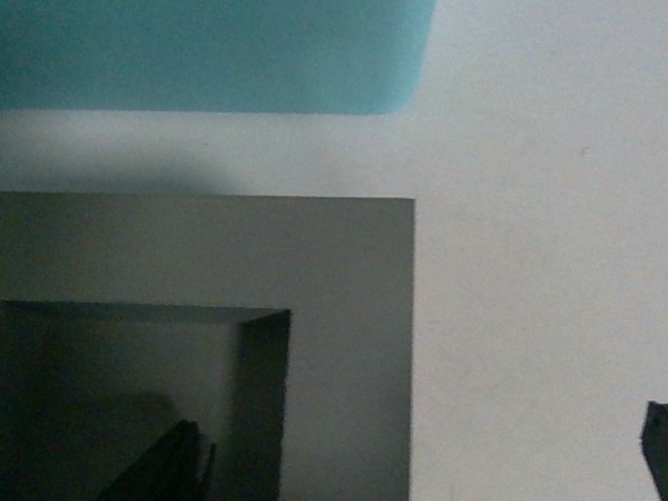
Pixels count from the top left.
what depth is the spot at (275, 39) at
The depth is 0.160 meters.
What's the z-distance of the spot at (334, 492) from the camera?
Close to 0.088 meters.
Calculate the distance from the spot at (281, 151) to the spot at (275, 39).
Approximately 0.045 meters.
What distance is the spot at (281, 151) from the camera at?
Around 0.199 meters.
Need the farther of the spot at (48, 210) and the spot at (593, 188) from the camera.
The spot at (593, 188), it's more distant.
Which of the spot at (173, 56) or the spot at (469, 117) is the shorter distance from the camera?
The nearer one is the spot at (173, 56).
